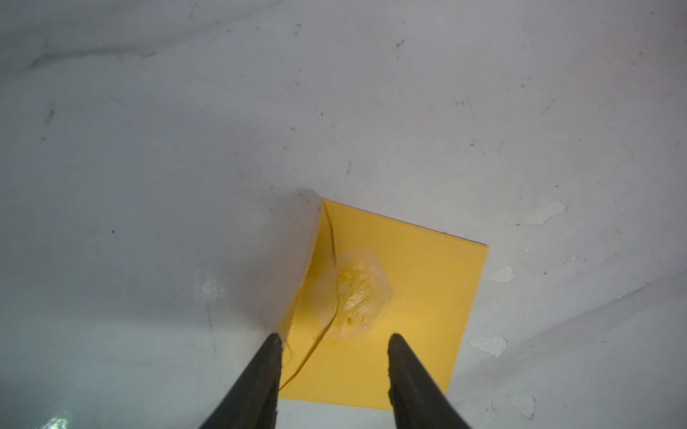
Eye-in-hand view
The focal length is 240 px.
1. Is it a move to the right to line the TCP up with the yellow envelope at (409, 297)? Answer yes or no.
Yes
2. Forward distance along the gripper's axis, fingertips to the yellow envelope at (409, 297)?
4.5 centimetres
